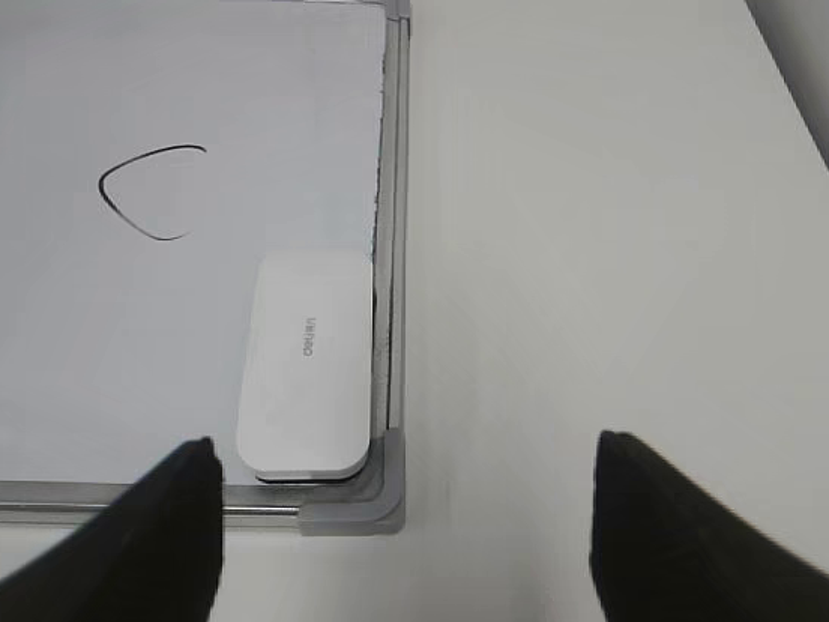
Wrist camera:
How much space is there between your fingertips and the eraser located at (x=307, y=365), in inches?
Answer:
About 10.4 inches
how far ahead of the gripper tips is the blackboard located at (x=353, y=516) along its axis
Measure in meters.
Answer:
About 0.175 meters
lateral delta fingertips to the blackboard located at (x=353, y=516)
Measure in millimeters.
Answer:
22 millimeters left
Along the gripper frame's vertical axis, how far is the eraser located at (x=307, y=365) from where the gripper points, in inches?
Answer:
3.9 inches down
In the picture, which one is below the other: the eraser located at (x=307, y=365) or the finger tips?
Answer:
The finger tips
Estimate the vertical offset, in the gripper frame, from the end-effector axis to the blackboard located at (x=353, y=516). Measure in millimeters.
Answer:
144 millimeters down
